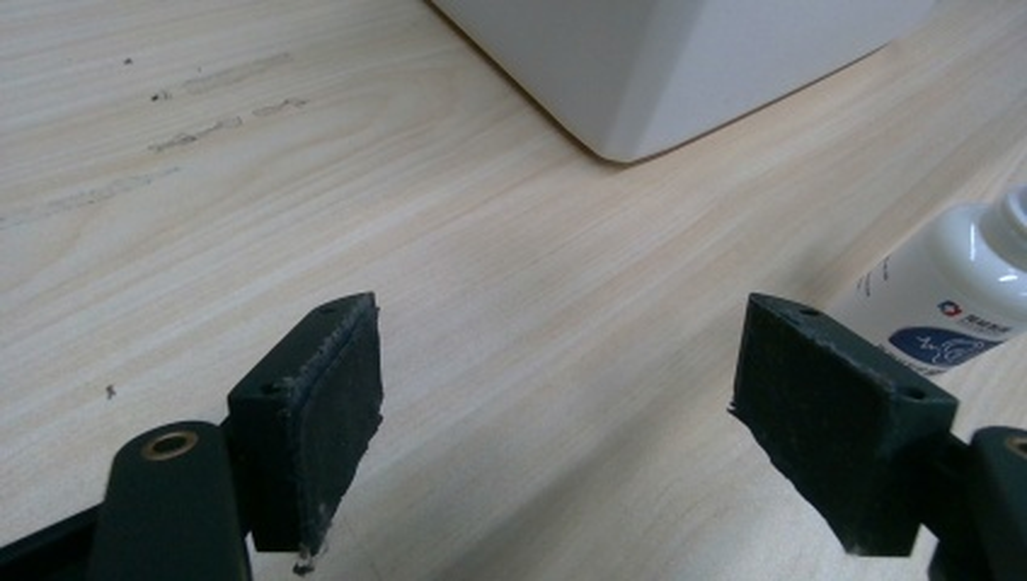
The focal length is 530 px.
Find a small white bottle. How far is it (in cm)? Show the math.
Position in the image: (936, 306)
Edges: (918, 233), (978, 352)
Size in the image = √((978 − 918)² + (352 − 233)²) = 133 px
Real size ≈ 3.1 cm
Distance = focal length × real size ÷ size in the image = 530 × 3.1 ÷ 133 = 12.4 cm
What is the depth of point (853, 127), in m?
0.23
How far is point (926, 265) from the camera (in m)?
0.12
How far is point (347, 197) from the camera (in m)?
0.17
